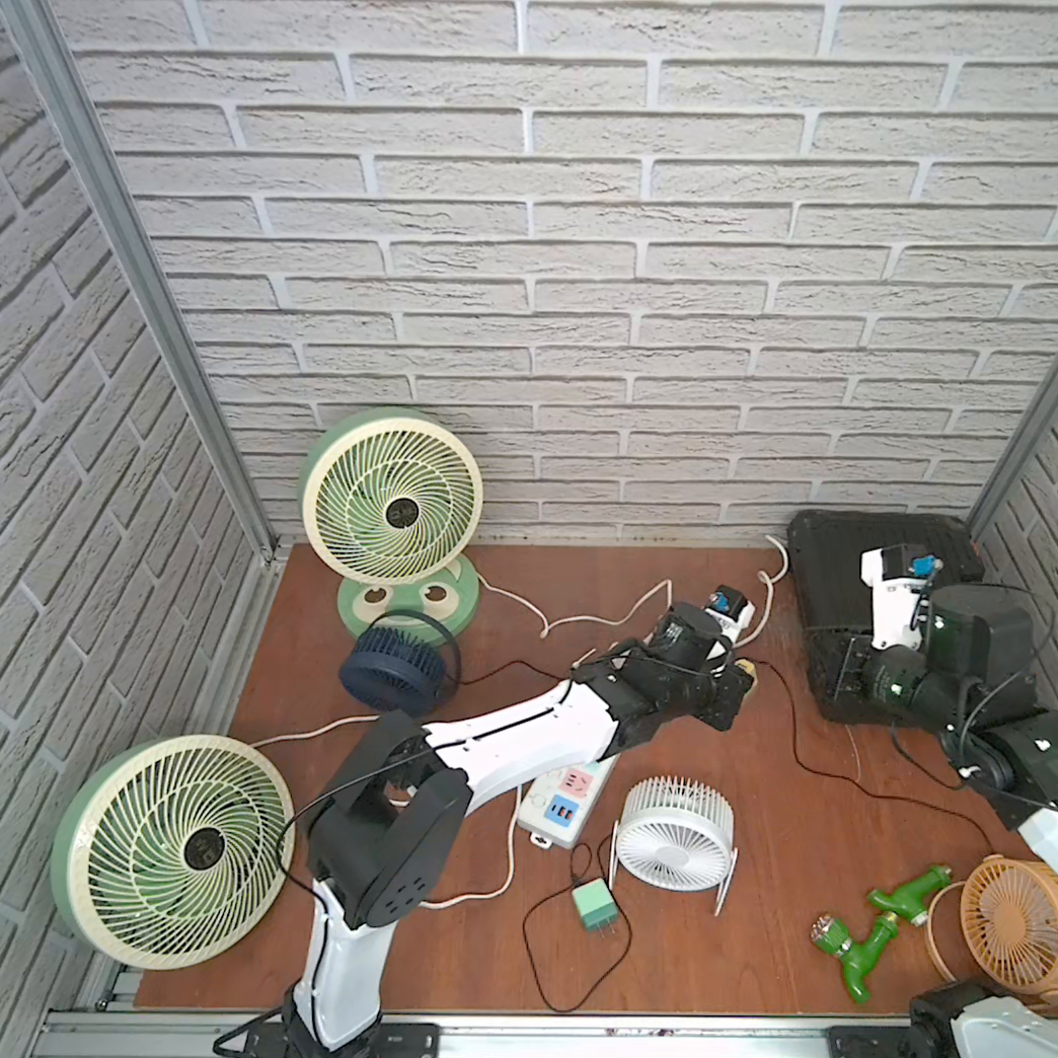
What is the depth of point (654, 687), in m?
0.696
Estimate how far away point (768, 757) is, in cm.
98.2
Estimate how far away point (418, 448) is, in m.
0.913
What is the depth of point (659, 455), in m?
1.132
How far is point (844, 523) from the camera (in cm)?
117.1
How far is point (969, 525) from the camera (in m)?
1.197
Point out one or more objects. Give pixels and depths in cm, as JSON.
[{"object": "green usb charger", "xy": [595, 895], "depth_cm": 85.0}, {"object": "black usb cable", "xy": [572, 889], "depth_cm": 84.9}, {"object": "small white desk fan", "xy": [676, 832], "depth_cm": 78.7}, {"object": "small navy blue fan", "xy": [385, 671], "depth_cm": 92.0}]
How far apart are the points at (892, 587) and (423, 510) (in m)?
0.577
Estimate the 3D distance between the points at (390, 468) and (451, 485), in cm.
8.7
